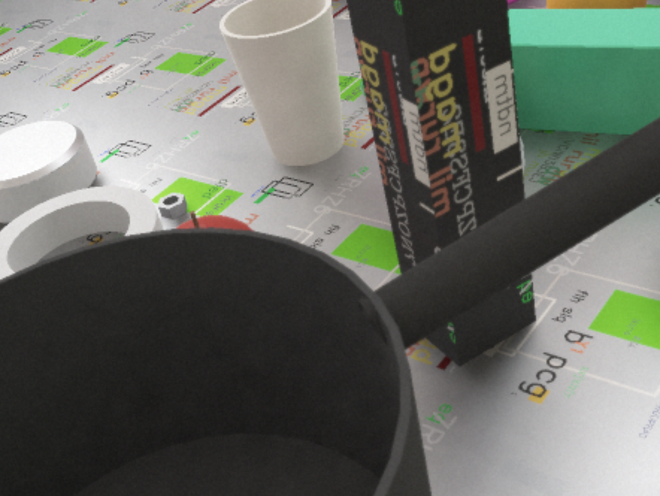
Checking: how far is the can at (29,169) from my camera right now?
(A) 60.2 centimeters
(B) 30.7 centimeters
A
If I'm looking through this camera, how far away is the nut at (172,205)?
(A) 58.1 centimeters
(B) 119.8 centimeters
A
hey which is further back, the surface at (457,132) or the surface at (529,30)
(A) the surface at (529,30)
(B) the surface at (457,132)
A
